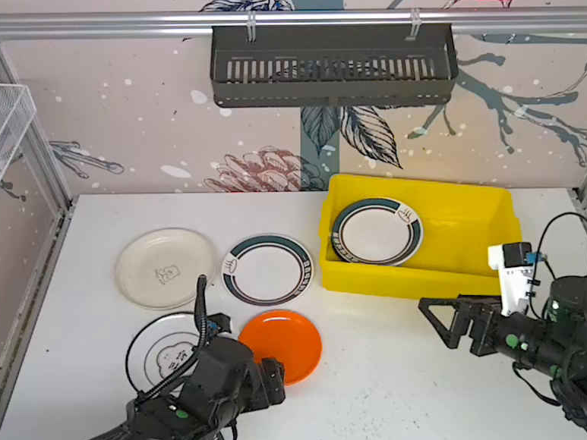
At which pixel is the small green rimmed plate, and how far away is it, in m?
(264, 270), 1.110 m
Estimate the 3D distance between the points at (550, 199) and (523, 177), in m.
0.08
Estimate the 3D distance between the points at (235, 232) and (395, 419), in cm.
50.3
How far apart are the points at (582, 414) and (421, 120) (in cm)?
74.0
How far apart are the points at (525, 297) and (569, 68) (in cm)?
59.6
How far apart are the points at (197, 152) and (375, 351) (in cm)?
57.9
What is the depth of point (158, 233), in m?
1.16
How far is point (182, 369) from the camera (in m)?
0.69
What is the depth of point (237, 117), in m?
1.15
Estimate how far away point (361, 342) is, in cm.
100.7
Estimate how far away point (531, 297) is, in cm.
69.1
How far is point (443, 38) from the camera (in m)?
0.97
